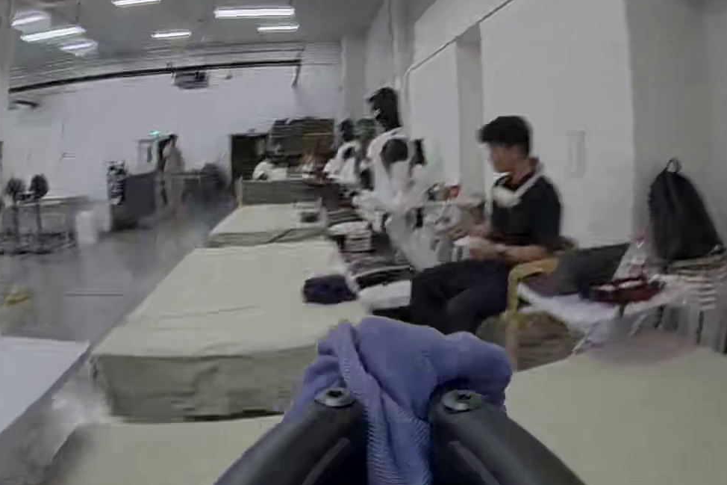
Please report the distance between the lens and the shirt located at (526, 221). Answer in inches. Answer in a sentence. From the lens, the shirt located at (526, 221) is about 74.3 in away.
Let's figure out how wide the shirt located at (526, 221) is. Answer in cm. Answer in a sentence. From the image, the width of the shirt located at (526, 221) is estimated at 33.0 cm.
